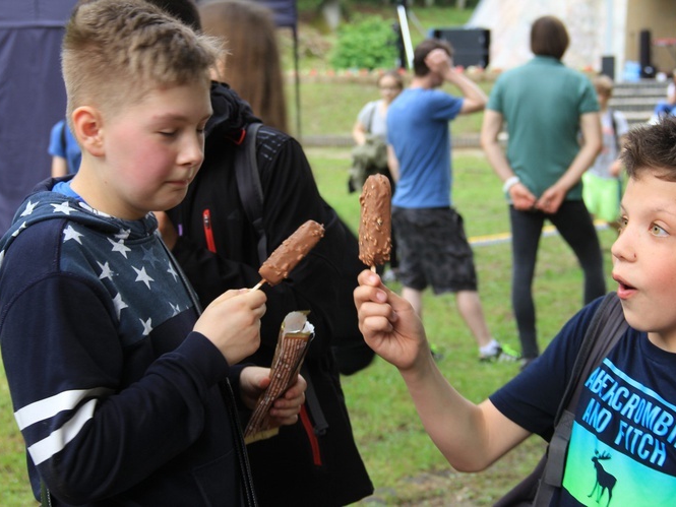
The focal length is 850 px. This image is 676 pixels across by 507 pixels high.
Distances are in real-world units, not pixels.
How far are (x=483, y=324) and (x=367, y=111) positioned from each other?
3220 mm

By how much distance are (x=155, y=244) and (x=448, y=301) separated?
19.6ft

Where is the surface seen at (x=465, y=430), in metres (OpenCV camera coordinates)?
(0.30, 0.41, 1.97)

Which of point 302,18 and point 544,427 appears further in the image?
point 302,18

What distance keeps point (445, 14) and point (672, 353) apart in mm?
52434

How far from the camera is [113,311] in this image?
1617mm

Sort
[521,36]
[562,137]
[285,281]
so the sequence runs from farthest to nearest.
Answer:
[521,36] → [562,137] → [285,281]

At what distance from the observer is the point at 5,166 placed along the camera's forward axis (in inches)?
364

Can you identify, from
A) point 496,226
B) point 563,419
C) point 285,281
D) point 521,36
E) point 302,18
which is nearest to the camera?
point 563,419

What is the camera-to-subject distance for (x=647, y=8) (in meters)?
27.6

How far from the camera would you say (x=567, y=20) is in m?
27.1

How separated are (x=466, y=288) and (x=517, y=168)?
91 cm

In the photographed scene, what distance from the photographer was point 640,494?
66.1 inches

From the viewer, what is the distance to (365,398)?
17.2ft

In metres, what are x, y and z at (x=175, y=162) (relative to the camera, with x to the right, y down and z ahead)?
(-0.33, -0.18, 1.70)

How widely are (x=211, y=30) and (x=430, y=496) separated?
7.94ft

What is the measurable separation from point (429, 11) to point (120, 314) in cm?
5324

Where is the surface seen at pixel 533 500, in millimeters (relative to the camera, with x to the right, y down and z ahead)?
(451, 571, 1949)

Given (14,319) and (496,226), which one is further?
(496,226)

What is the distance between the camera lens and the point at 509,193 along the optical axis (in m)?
5.54

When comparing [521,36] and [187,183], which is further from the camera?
[521,36]

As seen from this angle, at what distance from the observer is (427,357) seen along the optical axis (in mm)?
1894

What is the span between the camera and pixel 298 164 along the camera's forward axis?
2.30 metres
